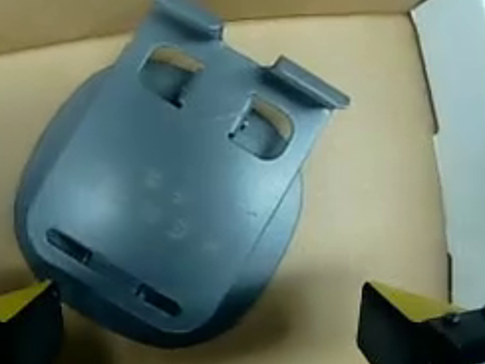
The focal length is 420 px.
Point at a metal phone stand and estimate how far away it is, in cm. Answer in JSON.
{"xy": [161, 213], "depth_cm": 11.5}
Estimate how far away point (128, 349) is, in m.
0.13
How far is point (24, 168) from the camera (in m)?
0.13
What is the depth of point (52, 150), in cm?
12.5
